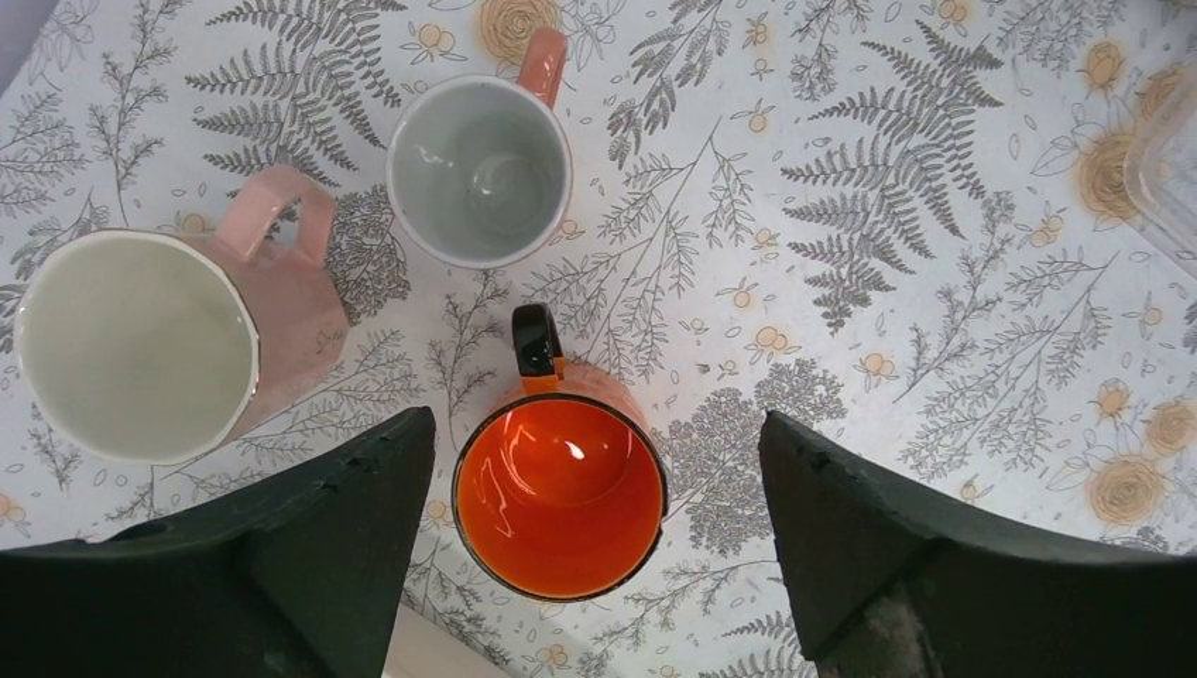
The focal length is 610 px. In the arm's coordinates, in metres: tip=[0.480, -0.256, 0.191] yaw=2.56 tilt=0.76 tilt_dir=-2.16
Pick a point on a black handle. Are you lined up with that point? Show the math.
Black handle: pixel (534, 328)
Going straight down, the gripper lands at: (593, 343)
Offset right in the image ≈ -0.024 m
Offset up in the image ≈ 0.014 m
Image right, in the arm's axes = (cos(yaw), sin(yaw)) = (cos(2.56), sin(2.56)) = (-0.836, 0.549)
Image up, in the arm's axes = (-sin(yaw), cos(yaw)) = (-0.549, -0.836)
Move = offset right · image right + offset up · image up = -0.024 · (-0.836, 0.549) + 0.014 · (-0.549, -0.836) = (0.012, -0.025) m
Goal = tip + move = (0.480, -0.256) + (0.012, -0.025) = (0.492, -0.281) m
Distance to move = √(0.012² + (-0.025)²) = 0.028 m
Lined up (within 0.02 m)? 0.028 ≥ 0.02, so no
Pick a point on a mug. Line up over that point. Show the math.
Mug: pixel (181, 332)
Going straight down, the gripper lands at: (593, 343)
Offset right in the image ≈ -0.161 m
Offset up in the image ≈ 0.013 m
Image right, in the arm's axes = (cos(yaw), sin(yaw)) = (cos(2.56), sin(2.56)) = (-0.836, 0.549)
Image up, in the arm's axes = (-sin(yaw), cos(yaw)) = (-0.549, -0.836)
Move = offset right · image right + offset up · image up = -0.161 · (-0.836, 0.549) + 0.013 · (-0.549, -0.836) = (0.127, -0.099) m
Goal = tip + move = (0.480, -0.256) + (0.127, -0.099) = (0.607, -0.355) m
Distance to move = √(0.127² + (-0.099)²) = 0.161 m
Already lined up (within 0.02 m)? 0.161 ≥ 0.02, so no
